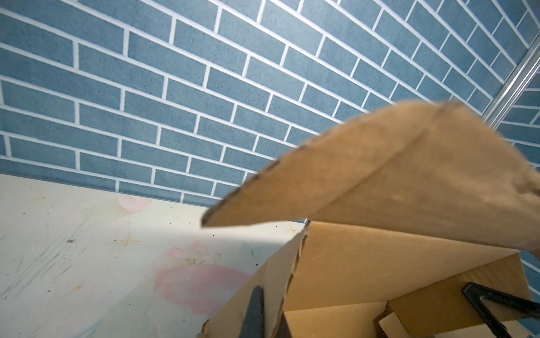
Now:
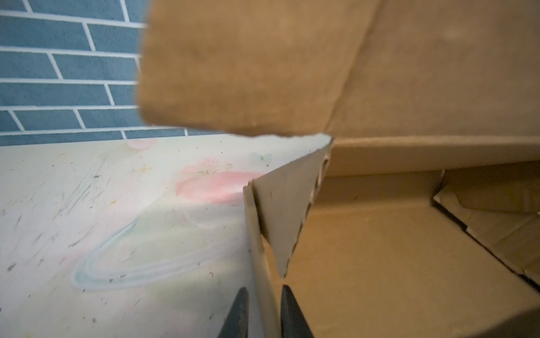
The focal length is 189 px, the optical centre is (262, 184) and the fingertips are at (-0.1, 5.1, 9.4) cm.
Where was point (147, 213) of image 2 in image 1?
[114, 314]
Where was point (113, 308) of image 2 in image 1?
out of view
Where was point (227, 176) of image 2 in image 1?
[214, 272]
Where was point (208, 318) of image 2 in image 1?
out of view
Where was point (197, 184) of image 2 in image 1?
[179, 277]
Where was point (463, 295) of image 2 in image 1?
out of view
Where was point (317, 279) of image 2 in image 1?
out of view
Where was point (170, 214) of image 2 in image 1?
[140, 322]
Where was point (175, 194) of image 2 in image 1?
[153, 289]
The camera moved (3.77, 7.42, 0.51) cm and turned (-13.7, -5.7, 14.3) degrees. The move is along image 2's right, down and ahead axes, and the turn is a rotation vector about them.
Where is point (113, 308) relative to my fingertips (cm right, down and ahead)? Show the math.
In image 1: out of view, so can't triangulate
Depth by eye ~ 15.3 cm
Right of the camera ~ -12.1 cm
Down from the camera ~ 9.3 cm
From the fingertips = (right, down, depth) - fingertips = (-12.1, 9.3, 15.3) - (-0.1, 5.1, 9.4) = (-12.0, 4.2, 5.9) cm
Between the fingers? no
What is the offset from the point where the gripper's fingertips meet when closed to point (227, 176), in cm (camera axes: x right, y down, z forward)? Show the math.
In image 1: (214, 272)
Lens distortion: small, but non-square pixels can throw off triangulation
Depth by eye ~ 30.4 cm
Right of the camera ~ -5.6 cm
Down from the camera ~ -1.1 cm
From the fingertips = (right, down, depth) - fingertips = (-5.6, -1.1, 30.4) - (-0.1, 5.1, 9.4) = (-5.5, -6.2, 21.0) cm
Between the fingers? no
